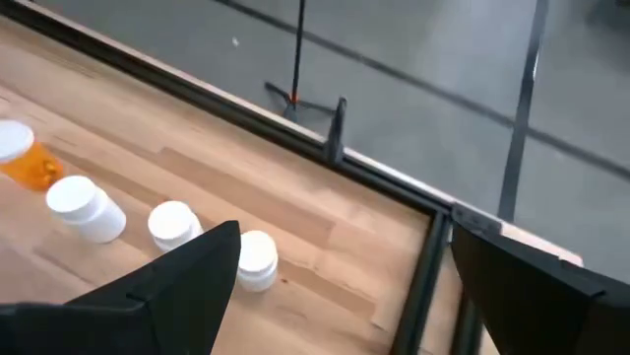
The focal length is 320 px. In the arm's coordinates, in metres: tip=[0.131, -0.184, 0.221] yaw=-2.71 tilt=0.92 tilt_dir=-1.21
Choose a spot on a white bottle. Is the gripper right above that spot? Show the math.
White bottle: at (80, 202)
Where the gripper would land: (310, 323)
Error right in the picture ≈ -0.200 m
Error up in the picture ≈ 0.080 m
Picture right, in the arm's axes = (cos(yaw), sin(yaw)) = (cos(-2.71), sin(-2.71)) = (-0.908, -0.418)
Picture up, in the arm's axes = (-sin(yaw), cos(yaw)) = (0.418, -0.908)
Move = error right × picture right + error up × picture up = -0.200 × (-0.908, -0.418) + 0.080 × (0.418, -0.908) = (0.215, 0.011) m
Target = tip + move = (0.131, -0.184) + (0.215, 0.011) = (0.346, -0.173) m
Distance to move = √(0.215² + 0.011²) = 0.215 m
Lined up (within 0.02 m)? 0.215 ≥ 0.02, so no
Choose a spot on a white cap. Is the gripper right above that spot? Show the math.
White cap: at (16, 132)
Where the gripper would land: (310, 323)
Error right in the picture ≈ -0.282 m
Error up in the picture ≈ 0.148 m
Picture right, in the arm's axes = (cos(yaw), sin(yaw)) = (cos(-2.71), sin(-2.71)) = (-0.908, -0.418)
Picture up, in the arm's axes = (-sin(yaw), cos(yaw)) = (0.418, -0.908)
Move = error right × picture right + error up × picture up = -0.282 × (-0.908, -0.418) + 0.148 × (0.418, -0.908) = (0.318, -0.017) m
Target = tip + move = (0.131, -0.184) + (0.318, -0.017) = (0.449, -0.201) m
Distance to move = √(0.318² + (-0.017)²) = 0.318 m
Lined up (within 0.02 m)? 0.318 ≥ 0.02, so no
